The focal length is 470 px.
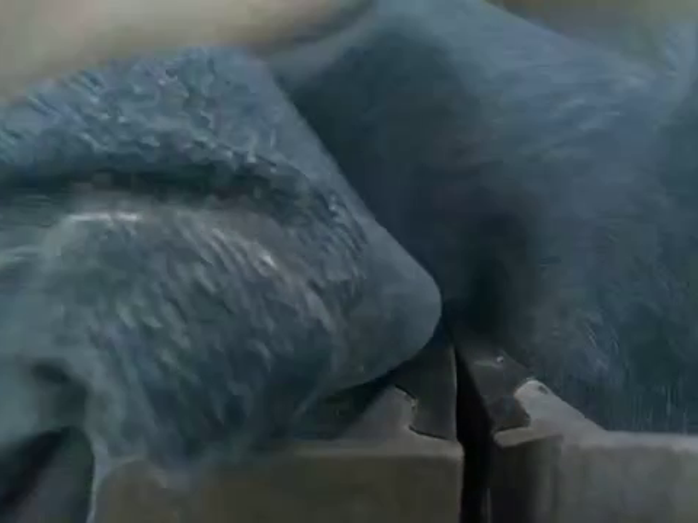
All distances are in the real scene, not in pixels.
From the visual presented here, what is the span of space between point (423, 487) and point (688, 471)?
20mm

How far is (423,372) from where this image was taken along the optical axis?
3.01 inches

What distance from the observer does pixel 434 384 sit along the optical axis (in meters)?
0.073

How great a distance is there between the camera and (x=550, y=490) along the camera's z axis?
48 millimetres

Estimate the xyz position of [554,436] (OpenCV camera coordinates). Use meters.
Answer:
(0.025, 0.021, 0.055)

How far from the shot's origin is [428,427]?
0.060m

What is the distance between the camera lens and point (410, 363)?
8.0 cm

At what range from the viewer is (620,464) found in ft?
0.124

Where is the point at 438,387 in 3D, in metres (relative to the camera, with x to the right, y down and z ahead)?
(0.014, 0.020, 0.072)

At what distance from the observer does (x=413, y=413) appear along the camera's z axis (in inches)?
2.48

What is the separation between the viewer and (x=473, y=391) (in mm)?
74

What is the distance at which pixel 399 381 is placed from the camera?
73mm

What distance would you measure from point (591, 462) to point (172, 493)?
1.45 inches

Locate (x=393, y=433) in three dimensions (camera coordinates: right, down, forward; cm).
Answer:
(0.6, 2.1, 5.8)
